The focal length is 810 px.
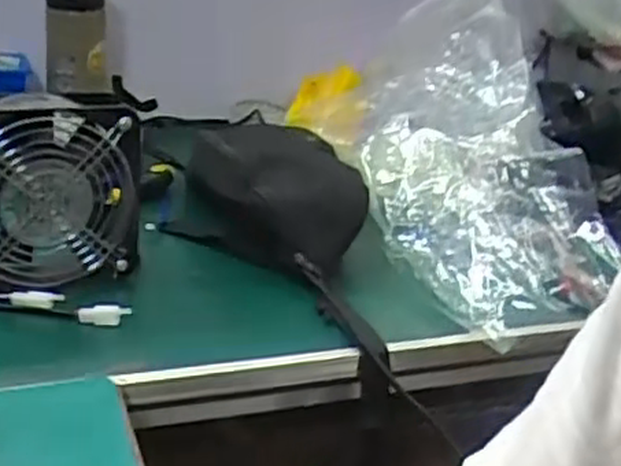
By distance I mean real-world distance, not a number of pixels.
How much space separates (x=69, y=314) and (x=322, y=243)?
8.86 inches

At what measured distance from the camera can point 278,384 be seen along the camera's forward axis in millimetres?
592

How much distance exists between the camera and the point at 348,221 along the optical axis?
0.74 m

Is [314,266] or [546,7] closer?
[314,266]

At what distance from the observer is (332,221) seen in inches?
28.70

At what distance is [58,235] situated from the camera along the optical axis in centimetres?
63.0

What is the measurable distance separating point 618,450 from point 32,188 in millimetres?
484

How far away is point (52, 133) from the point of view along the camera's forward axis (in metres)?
0.61

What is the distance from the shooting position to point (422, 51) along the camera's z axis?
0.97 metres

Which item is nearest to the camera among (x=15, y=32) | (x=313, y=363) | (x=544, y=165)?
(x=313, y=363)

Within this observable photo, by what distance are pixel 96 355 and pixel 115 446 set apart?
152mm

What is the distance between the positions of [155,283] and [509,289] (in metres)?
0.30

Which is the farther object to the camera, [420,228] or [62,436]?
[420,228]

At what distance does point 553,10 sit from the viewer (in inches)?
45.08

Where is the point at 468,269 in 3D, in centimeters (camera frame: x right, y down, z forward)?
(13.7, 3.1, 71.0)

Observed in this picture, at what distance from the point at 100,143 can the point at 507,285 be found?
0.36m

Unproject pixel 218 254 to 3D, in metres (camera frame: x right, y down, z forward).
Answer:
(-0.085, 0.020, 0.754)

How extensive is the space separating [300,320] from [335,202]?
4.98 inches

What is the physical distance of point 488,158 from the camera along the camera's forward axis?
0.76 m

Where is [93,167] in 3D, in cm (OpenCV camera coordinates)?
(-16.9, -5.1, 62.8)

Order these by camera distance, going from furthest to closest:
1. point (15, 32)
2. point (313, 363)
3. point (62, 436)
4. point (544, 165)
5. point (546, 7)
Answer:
point (546, 7)
point (15, 32)
point (544, 165)
point (313, 363)
point (62, 436)

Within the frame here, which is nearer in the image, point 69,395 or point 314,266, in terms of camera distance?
point 69,395

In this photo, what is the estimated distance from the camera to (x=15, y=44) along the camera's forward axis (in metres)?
1.05
